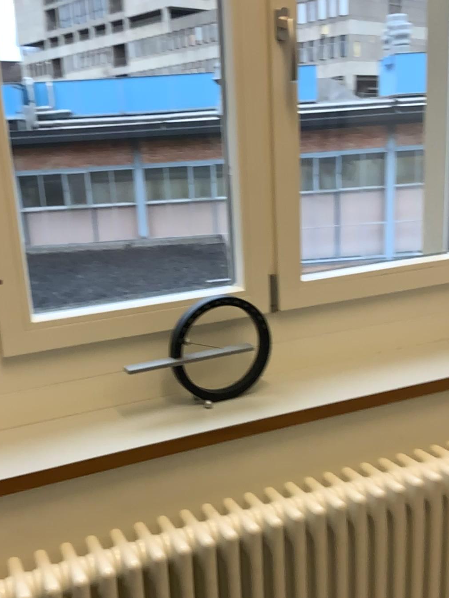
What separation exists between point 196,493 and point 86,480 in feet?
0.76

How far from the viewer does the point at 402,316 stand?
181 cm

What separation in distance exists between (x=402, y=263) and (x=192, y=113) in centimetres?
183

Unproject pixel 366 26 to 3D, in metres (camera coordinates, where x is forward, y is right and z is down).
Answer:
(2.33, 0.45, -0.87)

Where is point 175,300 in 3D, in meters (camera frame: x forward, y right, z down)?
(1.52, -0.10, 0.00)

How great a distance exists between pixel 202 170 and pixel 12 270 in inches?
94.0

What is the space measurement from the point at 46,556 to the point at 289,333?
0.76 meters

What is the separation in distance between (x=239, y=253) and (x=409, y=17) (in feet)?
3.39

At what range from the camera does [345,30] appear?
241 centimetres

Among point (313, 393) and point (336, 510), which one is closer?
point (336, 510)

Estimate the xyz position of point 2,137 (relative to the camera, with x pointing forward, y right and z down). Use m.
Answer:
(1.32, -0.41, -0.30)

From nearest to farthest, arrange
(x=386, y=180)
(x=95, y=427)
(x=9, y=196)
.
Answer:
(x=9, y=196) → (x=95, y=427) → (x=386, y=180)

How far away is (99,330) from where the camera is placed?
147 cm

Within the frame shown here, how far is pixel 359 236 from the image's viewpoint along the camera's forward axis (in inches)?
98.5

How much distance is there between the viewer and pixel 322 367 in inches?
67.1

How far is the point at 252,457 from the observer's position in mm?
1455

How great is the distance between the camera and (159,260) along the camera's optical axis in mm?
4137

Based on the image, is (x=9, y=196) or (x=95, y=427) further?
(x=95, y=427)

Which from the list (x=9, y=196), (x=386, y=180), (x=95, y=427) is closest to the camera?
(x=9, y=196)

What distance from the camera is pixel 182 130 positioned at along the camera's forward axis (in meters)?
3.53

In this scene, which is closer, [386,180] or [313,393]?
[313,393]

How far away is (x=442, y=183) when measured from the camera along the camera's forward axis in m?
1.86

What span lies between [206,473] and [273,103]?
2.55 feet
